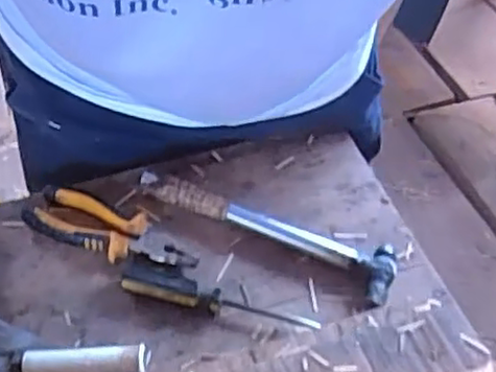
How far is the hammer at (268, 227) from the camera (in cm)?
64.0
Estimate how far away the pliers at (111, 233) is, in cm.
64.0
